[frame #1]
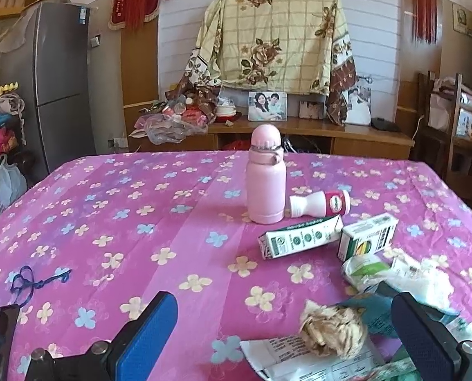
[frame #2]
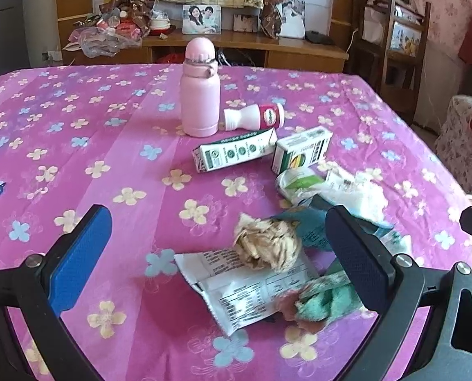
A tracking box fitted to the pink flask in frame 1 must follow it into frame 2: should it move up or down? up
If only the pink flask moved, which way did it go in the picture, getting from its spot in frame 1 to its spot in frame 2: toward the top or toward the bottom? toward the top
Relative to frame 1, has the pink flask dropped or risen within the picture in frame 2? risen
